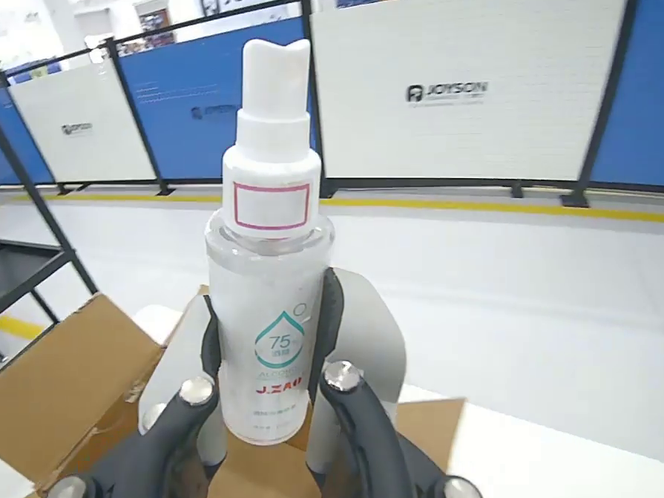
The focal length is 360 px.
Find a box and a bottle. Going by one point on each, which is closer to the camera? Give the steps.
Box: at (62, 404), depth: about 43.8 cm
Bottle: at (270, 240), depth: about 9.1 cm
Compare the depths: 9.1 < 43.8
Closer to the camera: bottle
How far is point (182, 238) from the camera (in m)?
2.372
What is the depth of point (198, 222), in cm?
252.9
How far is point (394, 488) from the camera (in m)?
0.066
